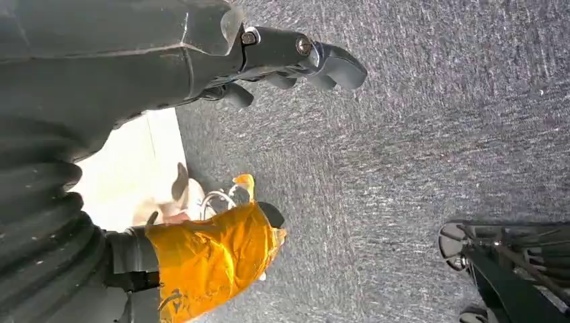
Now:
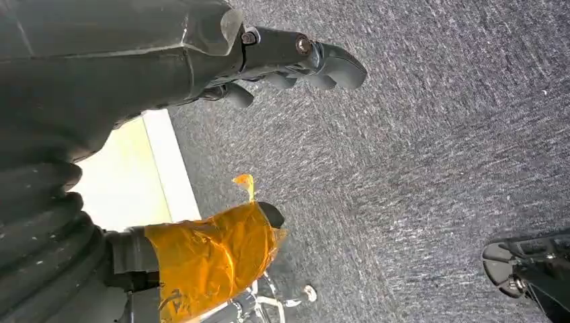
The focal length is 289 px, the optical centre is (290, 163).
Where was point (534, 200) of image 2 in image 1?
[499, 192]
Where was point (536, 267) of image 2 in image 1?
[482, 250]
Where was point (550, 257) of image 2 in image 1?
[496, 243]
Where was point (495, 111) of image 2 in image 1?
[490, 101]
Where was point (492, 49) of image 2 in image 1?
[506, 36]
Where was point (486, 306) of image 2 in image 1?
[432, 273]
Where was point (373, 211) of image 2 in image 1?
[351, 174]
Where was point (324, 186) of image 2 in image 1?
[309, 142]
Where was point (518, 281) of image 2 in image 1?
[463, 259]
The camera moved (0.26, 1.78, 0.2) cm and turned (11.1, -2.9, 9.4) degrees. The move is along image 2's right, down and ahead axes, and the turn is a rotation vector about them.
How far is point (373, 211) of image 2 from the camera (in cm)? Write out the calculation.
Same point in image 1: (351, 174)
Lens distortion: small
Without the rotation = (351, 174) rotated by (-11.1, 2.9, -9.4) degrees = (374, 220)
Disparity in y = 220 - 211 = 9 px, too small to triangulate
Depth ≈ 60.6 cm
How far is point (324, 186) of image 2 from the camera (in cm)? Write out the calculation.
Same point in image 1: (309, 142)
Lens distortion: small
Without the rotation = (309, 142) rotated by (-11.1, 2.9, -9.4) degrees = (325, 194)
Disparity in y = 194 - 186 = 8 px, too small to triangulate
Depth ≈ 68.9 cm
